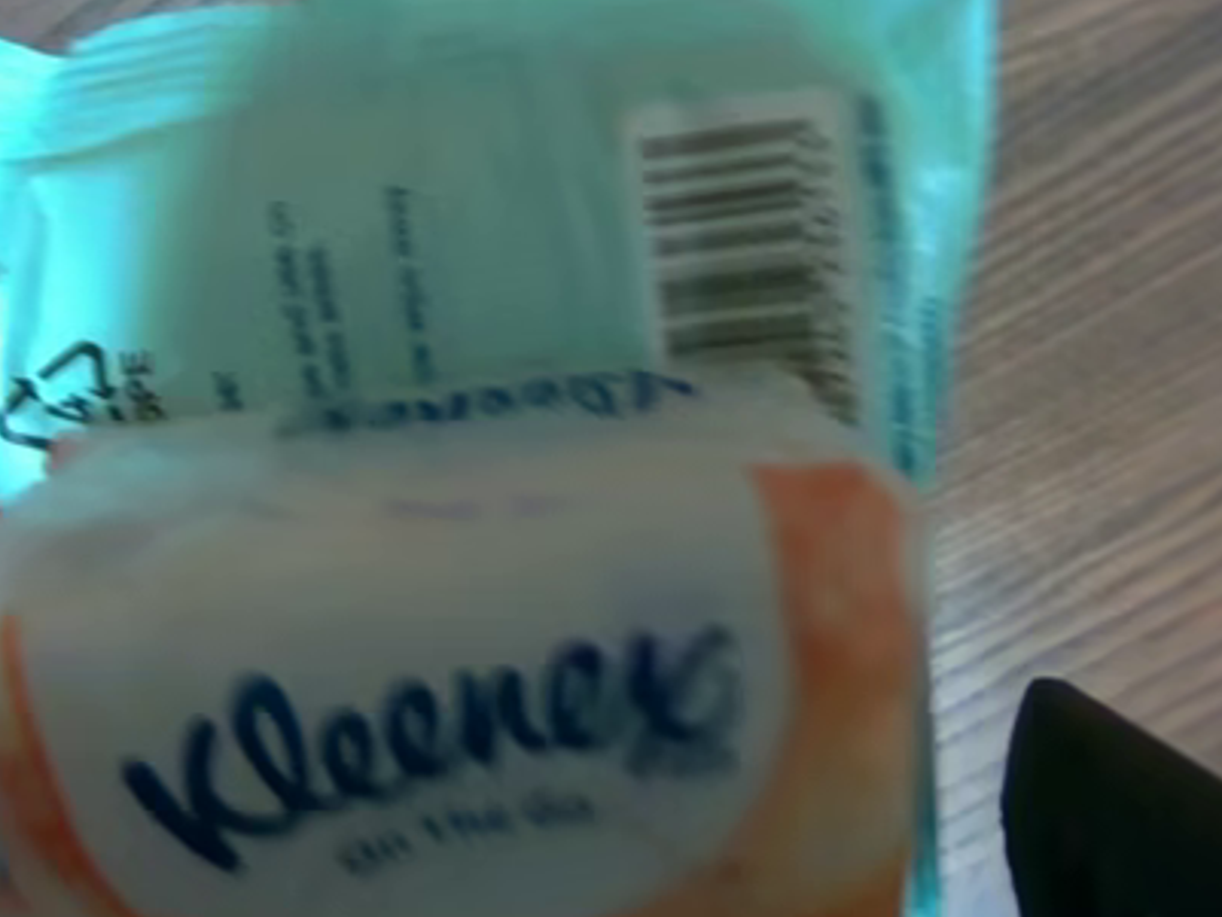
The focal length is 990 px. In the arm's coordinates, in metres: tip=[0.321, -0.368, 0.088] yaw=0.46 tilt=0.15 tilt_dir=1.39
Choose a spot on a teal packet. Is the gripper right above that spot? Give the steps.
Teal packet: pixel (489, 169)
Going straight down, the gripper lands at: (497, 402)
Offset right in the picture ≈ -0.005 m
Offset up in the picture ≈ 0.055 m
Picture right, in the arm's axes = (cos(yaw), sin(yaw)) = (cos(0.46), sin(0.46)) = (0.896, 0.444)
Picture up, in the arm's axes = (-sin(yaw), cos(yaw)) = (-0.444, 0.896)
Move = offset right × picture right + offset up × picture up = -0.005 × (0.896, 0.444) + 0.055 × (-0.444, 0.896) = (-0.029, 0.047) m
Goal = tip + move = (0.321, -0.368) + (-0.029, 0.047) = (0.292, -0.321) m
Distance to move = √((-0.029)² + 0.047²) = 0.055 m
Lined up (within 0.02 m)? 0.055 ≥ 0.02, so no
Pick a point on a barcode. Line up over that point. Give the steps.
Barcode: pixel (745, 169)
Going straight down, the gripper lands at: (497, 402)
Offset right in the picture ≈ 0.013 m
Offset up in the picture ≈ 0.055 m
Picture right, in the arm's axes = (cos(yaw), sin(yaw)) = (cos(0.46), sin(0.46)) = (0.896, 0.444)
Picture up, in the arm's axes = (-sin(yaw), cos(yaw)) = (-0.444, 0.896)
Move = offset right × picture right + offset up × picture up = 0.013 × (0.896, 0.444) + 0.055 × (-0.444, 0.896) = (-0.013, 0.055) m
Goal = tip + move = (0.321, -0.368) + (-0.013, 0.055) = (0.308, -0.313) m
Distance to move = √((-0.013)² + 0.055²) = 0.057 m
Lined up before moving (within 0.02 m)? 0.057 ≥ 0.02, so no
